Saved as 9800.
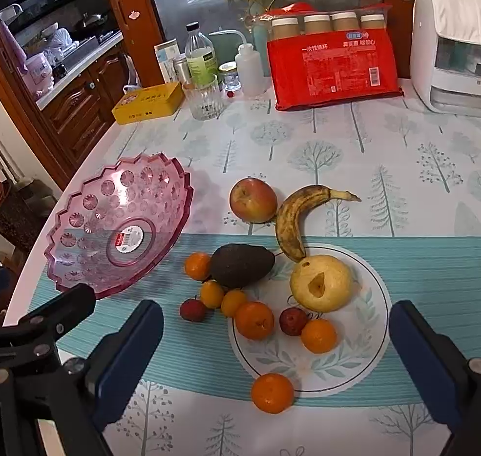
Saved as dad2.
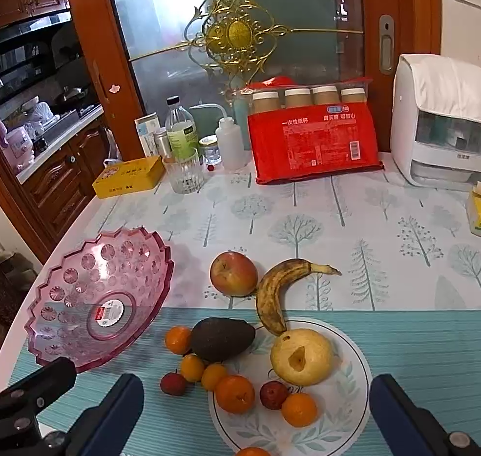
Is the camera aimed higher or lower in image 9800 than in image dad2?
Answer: Lower.
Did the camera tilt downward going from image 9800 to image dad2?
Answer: No.
